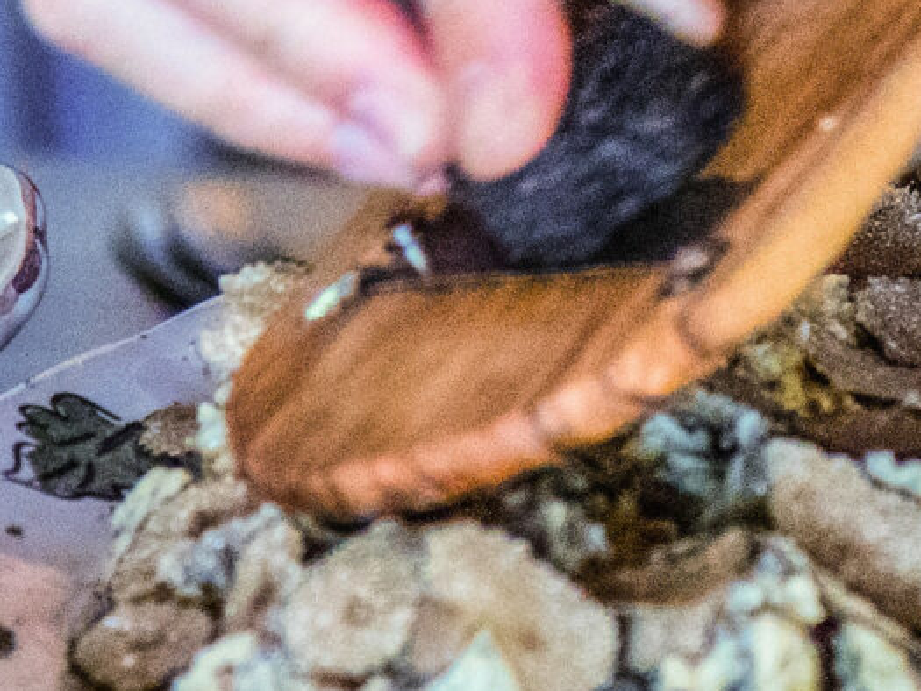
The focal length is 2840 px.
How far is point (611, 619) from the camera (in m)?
0.415
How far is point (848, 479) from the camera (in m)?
0.442
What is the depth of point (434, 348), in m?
0.427
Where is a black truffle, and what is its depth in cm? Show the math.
Position in the image: (609, 139)
Edge pixels: (506, 256), (690, 46)
Apparent size = √((690 - 506)² + (256 - 46)²) = 279 px
Real size ≈ 4.4 cm
Distance from the camera = focal length · real size / apparent size = 2840 · 4.4 / 279 = 44.8 cm
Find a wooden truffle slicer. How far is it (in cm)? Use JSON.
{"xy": [669, 321], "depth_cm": 40.9}
